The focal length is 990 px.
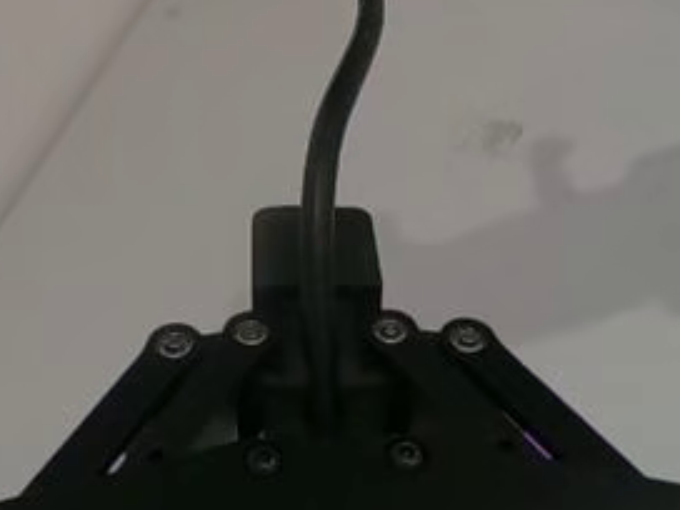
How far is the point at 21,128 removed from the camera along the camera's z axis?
59.4 centimetres

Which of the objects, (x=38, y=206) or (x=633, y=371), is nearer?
(x=633, y=371)

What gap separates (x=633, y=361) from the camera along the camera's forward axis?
303mm

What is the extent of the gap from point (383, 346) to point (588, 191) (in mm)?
222

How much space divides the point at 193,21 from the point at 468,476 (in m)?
0.530

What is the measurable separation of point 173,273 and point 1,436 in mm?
106

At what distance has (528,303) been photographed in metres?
0.335

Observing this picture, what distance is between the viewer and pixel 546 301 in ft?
1.091

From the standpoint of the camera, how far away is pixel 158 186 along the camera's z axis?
50.3 cm

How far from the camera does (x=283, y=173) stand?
17.79 inches

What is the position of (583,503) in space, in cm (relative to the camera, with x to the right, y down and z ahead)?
(2.6, 2.7, 11.1)

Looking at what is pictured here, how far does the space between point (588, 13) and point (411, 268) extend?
0.135 metres

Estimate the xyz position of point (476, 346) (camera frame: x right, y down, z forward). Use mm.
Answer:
(20, 13, 148)

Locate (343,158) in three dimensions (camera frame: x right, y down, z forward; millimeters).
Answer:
(1, -43, 437)

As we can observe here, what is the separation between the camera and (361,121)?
44.7cm

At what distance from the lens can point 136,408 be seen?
13.6 cm

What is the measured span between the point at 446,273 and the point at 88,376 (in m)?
0.172

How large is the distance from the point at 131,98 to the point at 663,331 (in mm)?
373

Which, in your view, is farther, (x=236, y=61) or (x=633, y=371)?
(x=236, y=61)

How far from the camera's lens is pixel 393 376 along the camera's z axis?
0.475 feet
